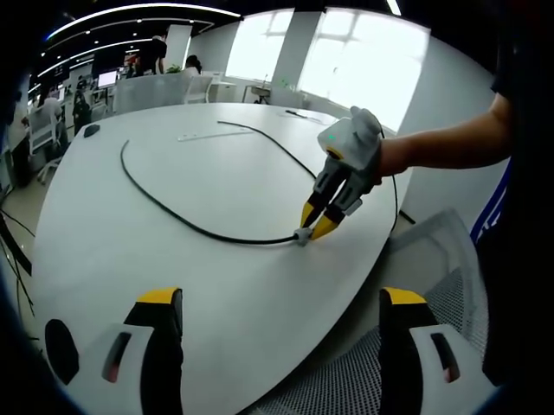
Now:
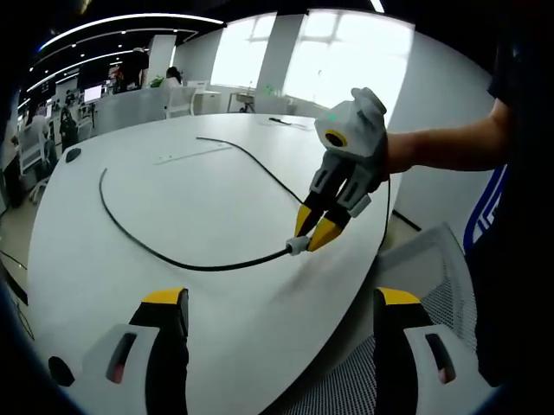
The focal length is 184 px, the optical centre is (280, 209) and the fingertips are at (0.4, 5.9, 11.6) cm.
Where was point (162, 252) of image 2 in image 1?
[186, 218]
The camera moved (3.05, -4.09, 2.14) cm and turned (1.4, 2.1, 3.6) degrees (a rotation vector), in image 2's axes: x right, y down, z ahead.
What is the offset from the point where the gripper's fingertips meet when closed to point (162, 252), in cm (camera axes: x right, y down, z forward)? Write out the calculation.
Match in image 1: (186, 218)
Lens distortion: too large to triangulate
Depth by eye ≈ 24.3 cm
Right of the camera ≈ -18.8 cm
Down from the camera ≈ 6.9 cm
From the fingertips = (right, down, depth) − fingertips = (-18.8, 6.9, 24.3) − (0.4, 5.9, 11.6) = (-19.2, 1.0, 12.7) cm
Between the fingers? no
